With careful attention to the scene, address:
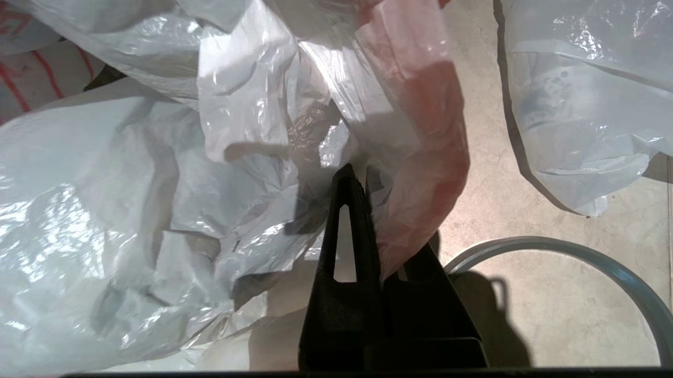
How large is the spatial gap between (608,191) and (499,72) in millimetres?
153

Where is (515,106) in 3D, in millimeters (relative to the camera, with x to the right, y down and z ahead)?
(171, -82, 325)

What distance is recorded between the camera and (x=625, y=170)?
27.2cm

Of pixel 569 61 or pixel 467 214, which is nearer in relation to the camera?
pixel 569 61

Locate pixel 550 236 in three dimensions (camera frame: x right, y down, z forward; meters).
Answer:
(0.208, 0.045, 0.328)

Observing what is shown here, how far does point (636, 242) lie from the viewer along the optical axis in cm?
31.7

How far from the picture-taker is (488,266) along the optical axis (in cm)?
33.4

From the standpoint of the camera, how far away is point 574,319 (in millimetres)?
318

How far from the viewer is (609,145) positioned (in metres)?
0.270

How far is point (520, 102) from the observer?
31.5 cm

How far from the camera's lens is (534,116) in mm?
300

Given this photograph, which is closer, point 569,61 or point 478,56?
point 569,61

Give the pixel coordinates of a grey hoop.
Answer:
[579,252]

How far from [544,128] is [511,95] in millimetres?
55

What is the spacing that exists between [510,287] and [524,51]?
0.225 meters

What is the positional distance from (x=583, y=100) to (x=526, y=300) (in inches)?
7.52

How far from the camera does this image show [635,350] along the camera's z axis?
1.009ft

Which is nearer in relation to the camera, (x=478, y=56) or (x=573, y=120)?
(x=573, y=120)
